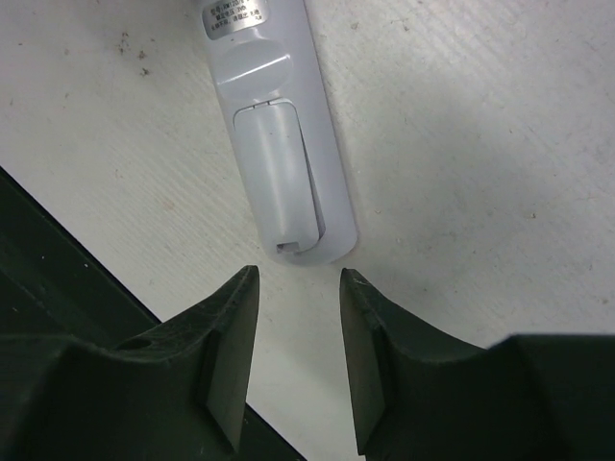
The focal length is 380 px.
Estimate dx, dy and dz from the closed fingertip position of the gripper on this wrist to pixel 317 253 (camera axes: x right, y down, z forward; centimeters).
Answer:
(0.8, -0.8, 1.8)

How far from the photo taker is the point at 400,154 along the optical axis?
0.161 metres

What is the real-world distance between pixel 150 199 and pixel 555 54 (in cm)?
19.4

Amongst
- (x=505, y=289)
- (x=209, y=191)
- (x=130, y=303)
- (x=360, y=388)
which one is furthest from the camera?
(x=130, y=303)

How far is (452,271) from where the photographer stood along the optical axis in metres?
0.172

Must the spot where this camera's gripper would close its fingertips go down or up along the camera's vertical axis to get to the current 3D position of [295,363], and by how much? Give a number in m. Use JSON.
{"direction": "down", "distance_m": 0.058}

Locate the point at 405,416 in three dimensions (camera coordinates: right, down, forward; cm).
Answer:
(1.6, 3.0, 6.0)

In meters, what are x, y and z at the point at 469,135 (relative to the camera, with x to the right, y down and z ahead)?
(0.066, -0.038, 0.152)

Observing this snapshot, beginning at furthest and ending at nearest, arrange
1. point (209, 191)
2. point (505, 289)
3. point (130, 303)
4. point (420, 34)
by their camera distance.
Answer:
point (130, 303)
point (209, 191)
point (505, 289)
point (420, 34)

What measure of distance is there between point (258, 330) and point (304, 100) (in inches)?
5.11

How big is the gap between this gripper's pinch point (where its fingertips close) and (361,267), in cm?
4.6

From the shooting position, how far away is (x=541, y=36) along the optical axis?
134mm

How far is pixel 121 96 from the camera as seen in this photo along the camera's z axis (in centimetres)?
18.9

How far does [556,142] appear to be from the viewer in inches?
5.67

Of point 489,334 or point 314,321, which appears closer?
point 489,334

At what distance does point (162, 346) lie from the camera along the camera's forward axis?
7.2cm

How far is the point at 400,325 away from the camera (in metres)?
0.088

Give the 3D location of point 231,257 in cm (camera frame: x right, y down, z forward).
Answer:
(-4.0, 1.5, 20.3)

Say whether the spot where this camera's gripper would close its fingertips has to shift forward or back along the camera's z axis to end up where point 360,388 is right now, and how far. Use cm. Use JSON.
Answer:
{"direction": "back", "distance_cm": 5.1}

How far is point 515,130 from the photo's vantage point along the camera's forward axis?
14.6 centimetres

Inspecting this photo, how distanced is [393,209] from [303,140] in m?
0.052

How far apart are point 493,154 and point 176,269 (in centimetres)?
17.1

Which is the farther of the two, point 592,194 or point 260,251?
point 260,251

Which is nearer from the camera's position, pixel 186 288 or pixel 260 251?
pixel 260 251

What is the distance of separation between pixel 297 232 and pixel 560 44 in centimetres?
12.0

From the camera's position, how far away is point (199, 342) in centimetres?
7.5

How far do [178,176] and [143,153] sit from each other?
0.022m
